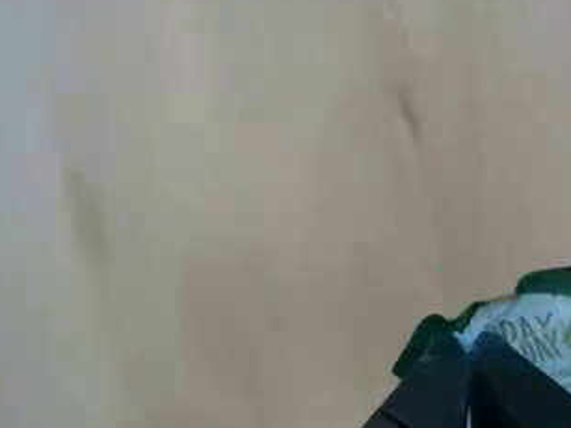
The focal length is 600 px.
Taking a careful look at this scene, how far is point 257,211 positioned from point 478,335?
3.04 inches

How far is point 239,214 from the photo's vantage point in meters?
0.158

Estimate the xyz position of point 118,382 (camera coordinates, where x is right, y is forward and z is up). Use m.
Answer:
(-0.042, 0.162, -0.044)

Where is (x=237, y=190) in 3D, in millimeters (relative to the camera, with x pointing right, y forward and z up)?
(-12, 158, 6)

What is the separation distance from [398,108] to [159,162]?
0.063 m

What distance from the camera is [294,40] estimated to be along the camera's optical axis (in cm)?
15.8

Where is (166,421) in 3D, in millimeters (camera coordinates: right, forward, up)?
(-31, 162, -55)

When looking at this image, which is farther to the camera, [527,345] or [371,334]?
[371,334]

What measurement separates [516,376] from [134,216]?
4.31 inches

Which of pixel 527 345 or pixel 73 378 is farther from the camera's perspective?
pixel 73 378

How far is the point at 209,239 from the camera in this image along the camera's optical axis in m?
0.159

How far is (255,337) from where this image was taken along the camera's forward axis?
16.1cm

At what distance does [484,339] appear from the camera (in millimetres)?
93

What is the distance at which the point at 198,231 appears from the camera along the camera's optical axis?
0.523ft

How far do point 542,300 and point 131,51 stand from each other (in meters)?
0.114

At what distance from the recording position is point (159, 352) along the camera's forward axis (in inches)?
6.37

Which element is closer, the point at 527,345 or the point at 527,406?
the point at 527,406

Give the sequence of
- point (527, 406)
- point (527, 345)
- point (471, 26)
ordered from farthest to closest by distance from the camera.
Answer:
point (471, 26)
point (527, 345)
point (527, 406)

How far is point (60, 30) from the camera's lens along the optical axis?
158mm

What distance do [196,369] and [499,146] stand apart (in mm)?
100

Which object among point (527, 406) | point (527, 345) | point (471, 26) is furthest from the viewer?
point (471, 26)

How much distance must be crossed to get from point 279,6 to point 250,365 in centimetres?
9.3

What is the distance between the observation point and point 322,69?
0.514 feet
